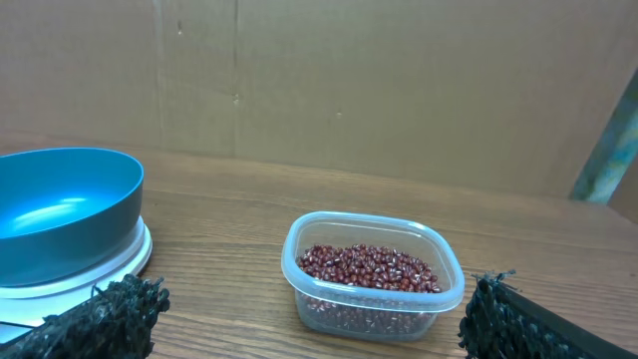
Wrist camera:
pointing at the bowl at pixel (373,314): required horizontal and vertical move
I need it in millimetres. 45 millimetres right, 136 millimetres down
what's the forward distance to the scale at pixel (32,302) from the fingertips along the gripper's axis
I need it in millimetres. approximately 123 millimetres
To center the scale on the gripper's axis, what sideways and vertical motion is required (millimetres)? 233 millimetres left, 131 millimetres down
